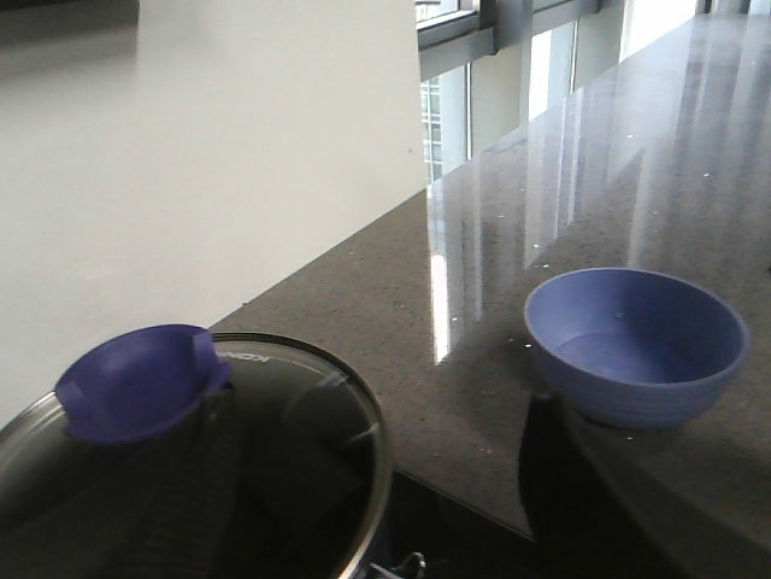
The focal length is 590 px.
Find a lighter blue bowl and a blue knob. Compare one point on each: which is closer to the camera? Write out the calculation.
Lighter blue bowl: pixel (637, 345), depth ≈ 49.2 cm
Blue knob: pixel (139, 381), depth ≈ 23.5 cm
Depths: 23.5 < 49.2
Closer: blue knob
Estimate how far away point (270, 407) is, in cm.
29.5
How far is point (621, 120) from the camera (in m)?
1.053
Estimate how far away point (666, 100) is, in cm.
113.5
